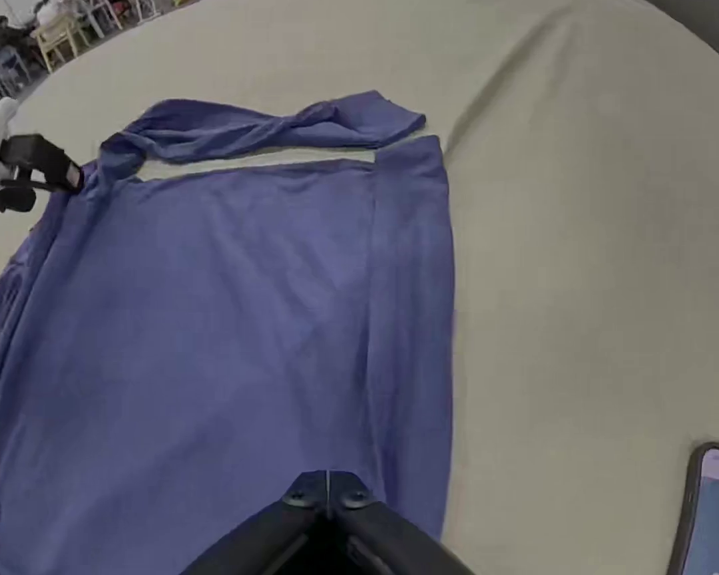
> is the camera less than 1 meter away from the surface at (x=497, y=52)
yes
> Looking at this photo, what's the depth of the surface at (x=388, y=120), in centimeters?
34.3 centimeters from the camera.
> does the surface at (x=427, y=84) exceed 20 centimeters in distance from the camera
yes
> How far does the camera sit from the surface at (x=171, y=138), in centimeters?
About 39.3 centimeters from the camera.
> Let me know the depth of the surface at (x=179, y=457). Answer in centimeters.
Roughly 19.7 centimeters.
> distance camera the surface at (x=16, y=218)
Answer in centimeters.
40.7 centimeters, roughly.
